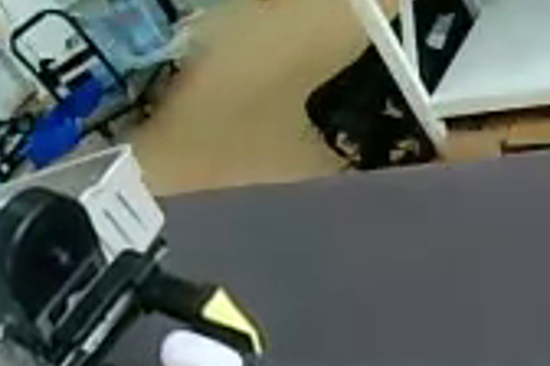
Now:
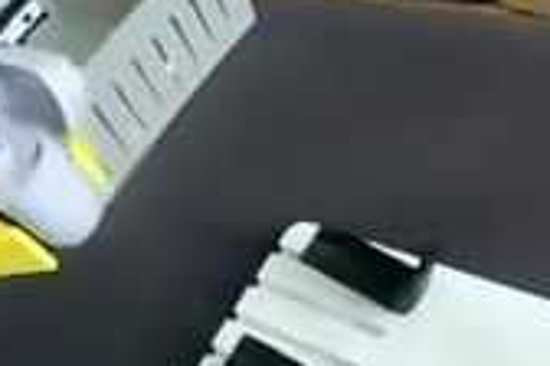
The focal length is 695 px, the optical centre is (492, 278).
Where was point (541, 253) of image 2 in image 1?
[348, 354]
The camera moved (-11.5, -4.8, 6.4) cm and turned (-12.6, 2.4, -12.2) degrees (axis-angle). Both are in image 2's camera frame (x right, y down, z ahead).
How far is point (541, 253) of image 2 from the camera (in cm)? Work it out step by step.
Match in image 1: (348, 354)
Lens distortion: small
With the camera's turn undone = (348, 354) rotated by (12.6, -2.4, 12.2) degrees = (320, 166)
Parallax in x = 320 - 541 = -221 px
Pixels from centre = 320 - 492 = -172 px
Depth = (focal length * move right - pixels from centre * move ahead) / parallax = (695 * (-11.5) - (-172) * 6.4) / (-221) = (-7992.5 - (-1100.8)) / (-221) = -6891.7 / (-221) = 31.2 cm
